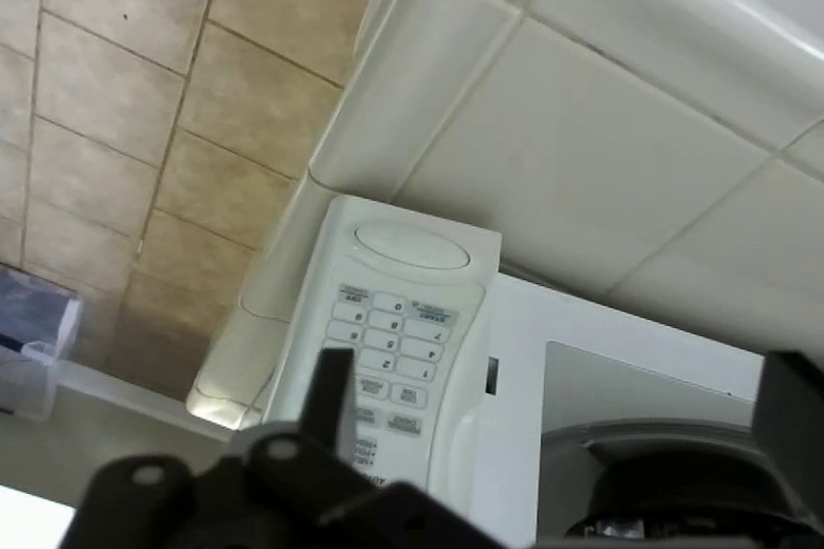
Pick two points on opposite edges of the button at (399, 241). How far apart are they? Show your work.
True span ≈ 6.5 cm
Opposite edges: (356, 229), (469, 262)
Span in the image = sqrt((469 - 356)^2 + (262 - 229)^2) = 118 px
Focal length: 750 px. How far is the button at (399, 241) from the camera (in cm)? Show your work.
Depth = focal length * true span / span in the image = 750 * 6.5 / 118 = 41.3 cm
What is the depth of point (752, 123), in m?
0.37
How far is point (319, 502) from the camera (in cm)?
10.1
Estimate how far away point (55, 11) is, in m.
1.52
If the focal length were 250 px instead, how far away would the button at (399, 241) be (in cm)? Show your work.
Depth = focal length * true span / span in the image = 250 * 6.5 / 118 = 13.8 cm
